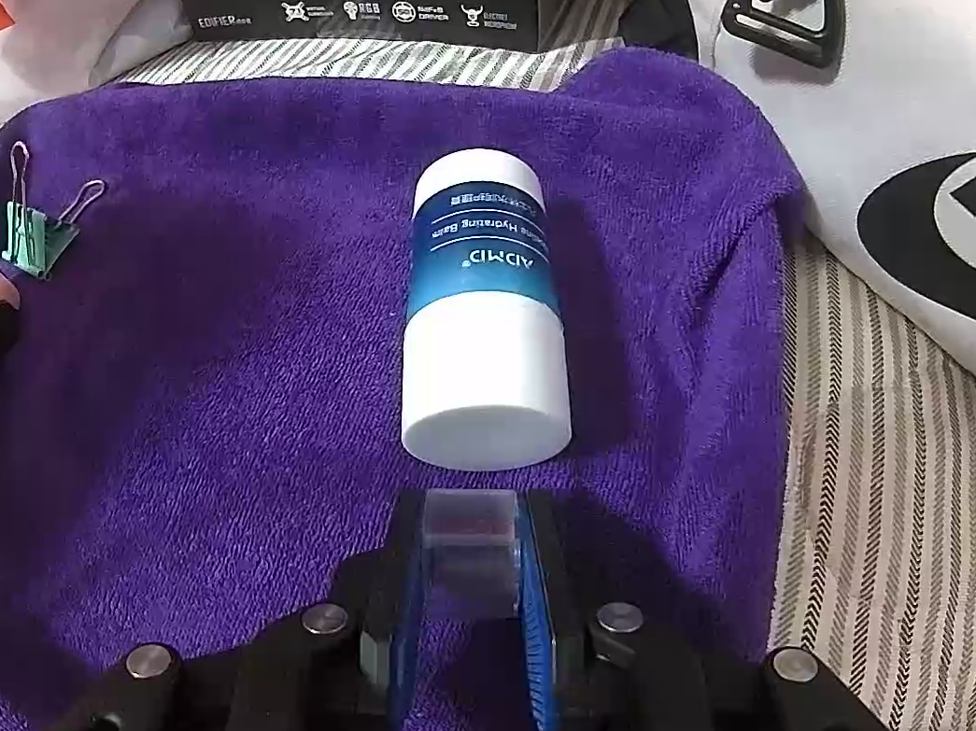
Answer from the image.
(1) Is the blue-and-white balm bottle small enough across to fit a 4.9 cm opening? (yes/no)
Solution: Yes.
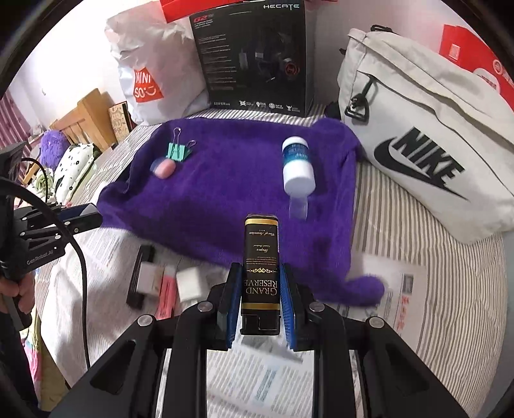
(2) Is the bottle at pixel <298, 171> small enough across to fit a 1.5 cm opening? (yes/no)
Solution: No.
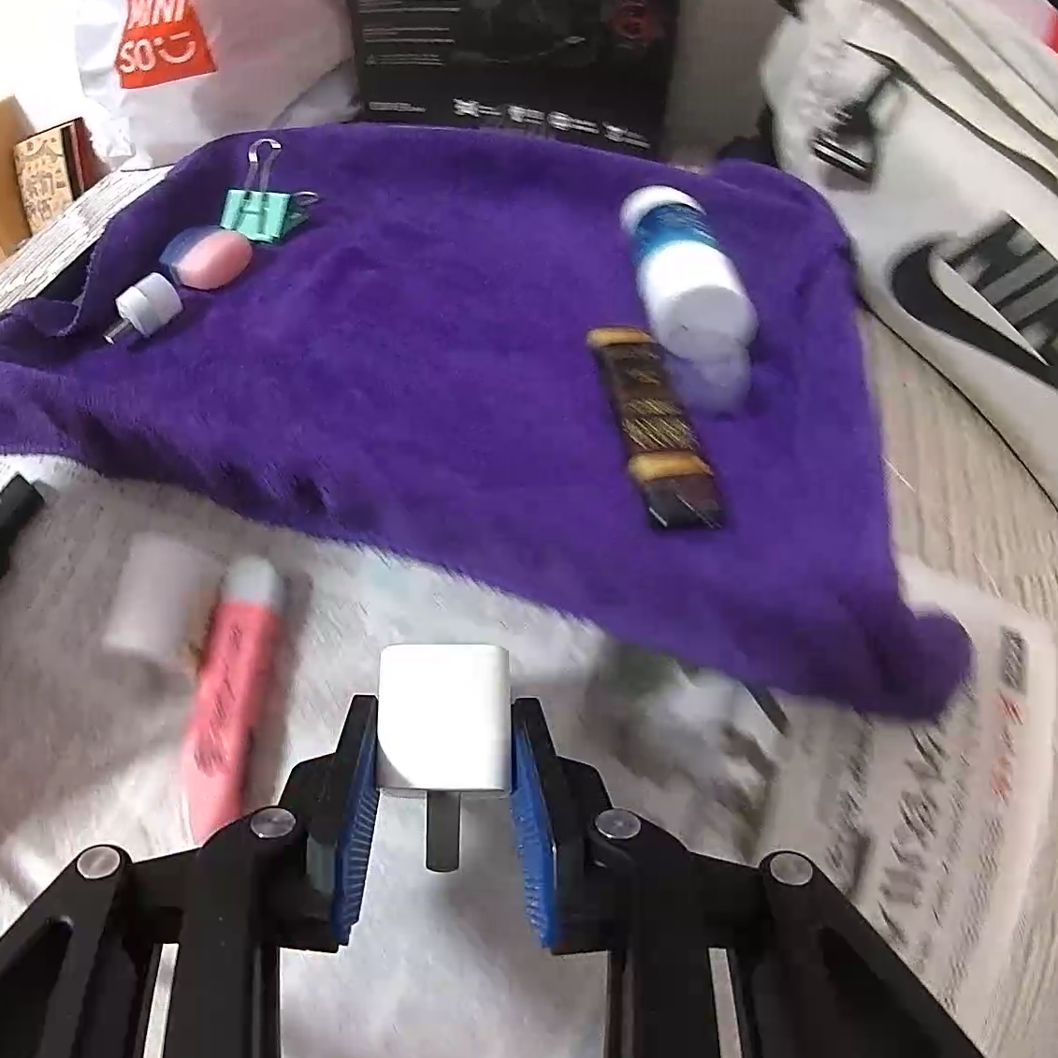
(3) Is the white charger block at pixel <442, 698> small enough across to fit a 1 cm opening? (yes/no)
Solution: No.
